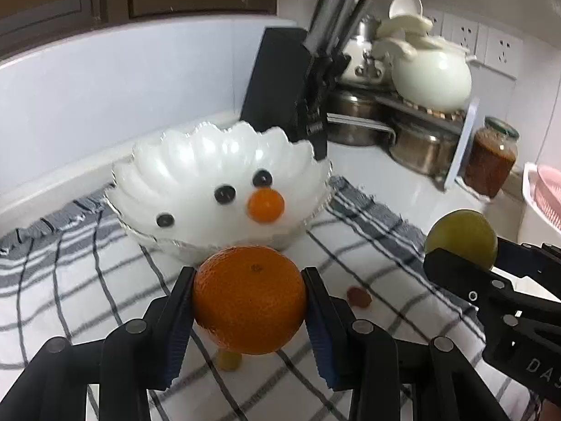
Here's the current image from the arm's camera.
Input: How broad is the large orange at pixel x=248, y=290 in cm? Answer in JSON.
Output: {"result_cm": 4.1}
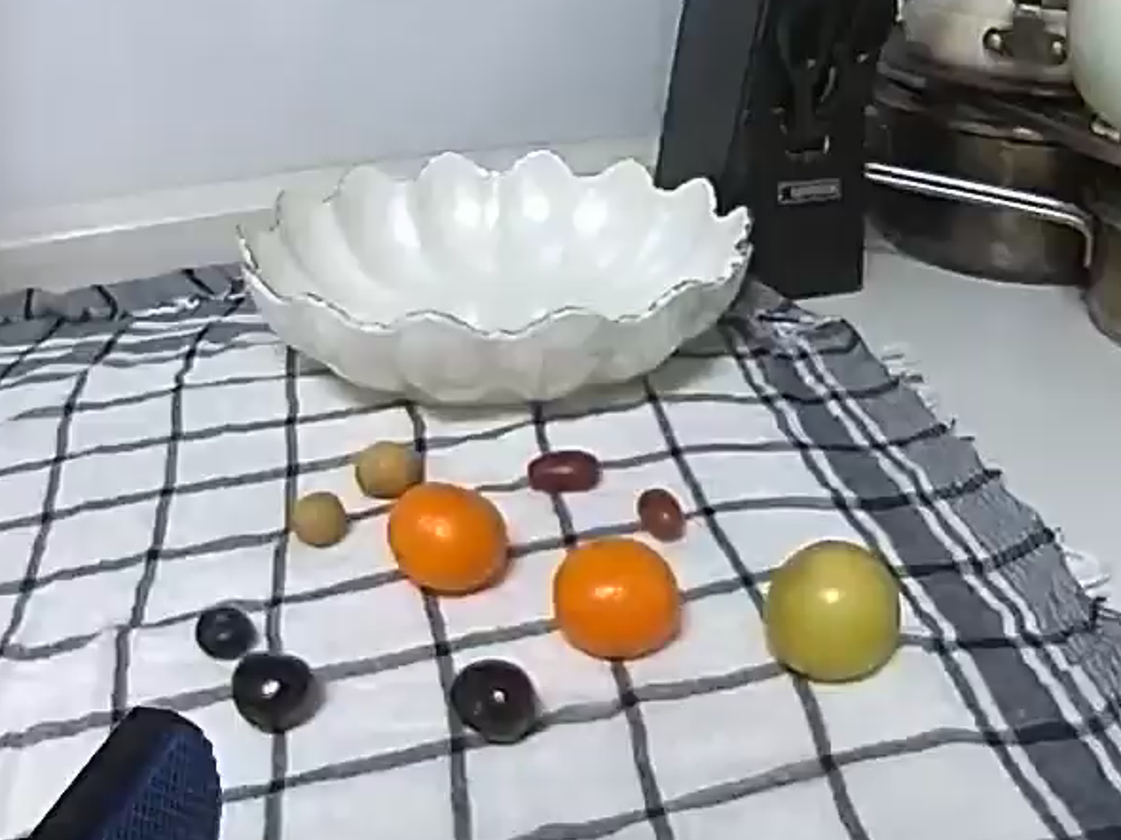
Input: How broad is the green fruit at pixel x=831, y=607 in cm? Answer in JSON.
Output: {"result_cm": 4.6}
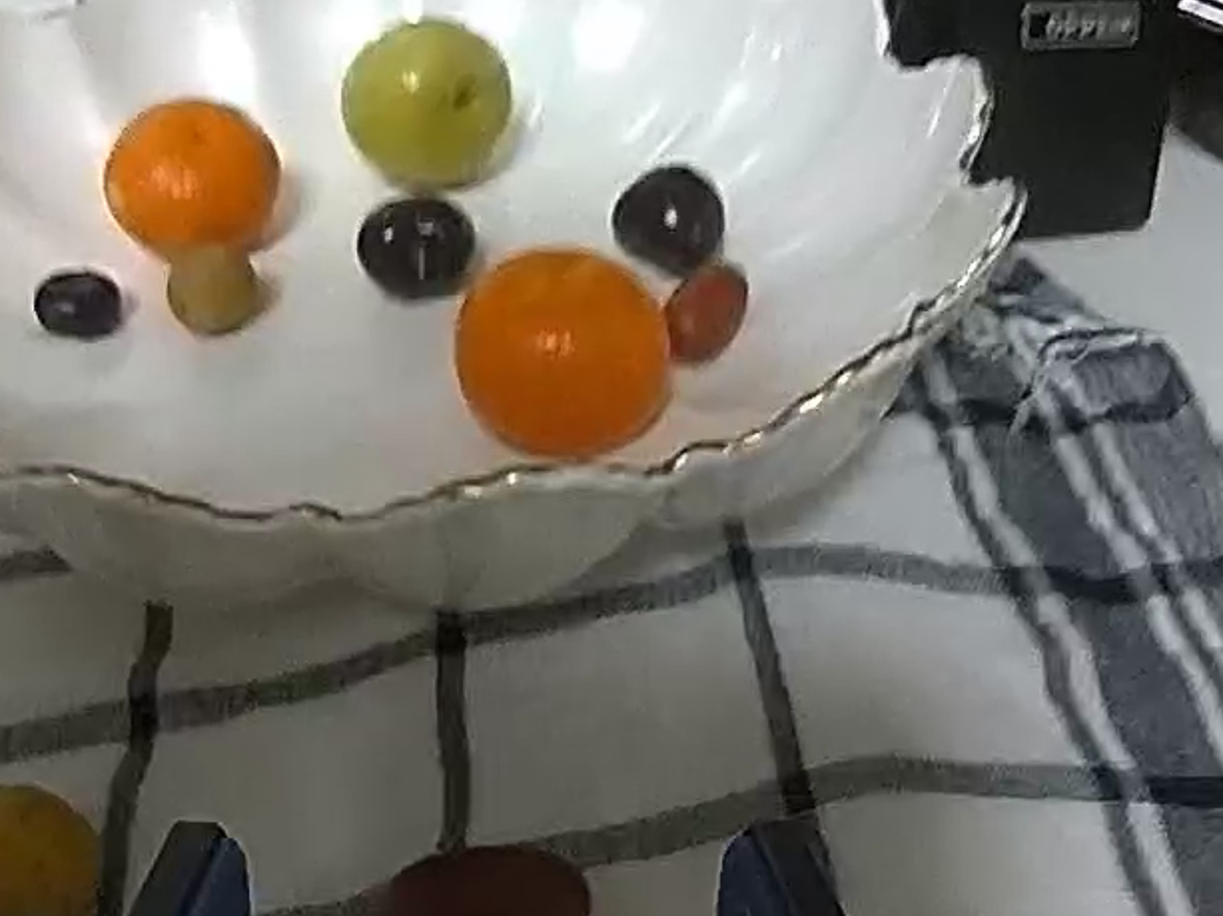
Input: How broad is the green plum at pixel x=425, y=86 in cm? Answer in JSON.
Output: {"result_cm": 4.7}
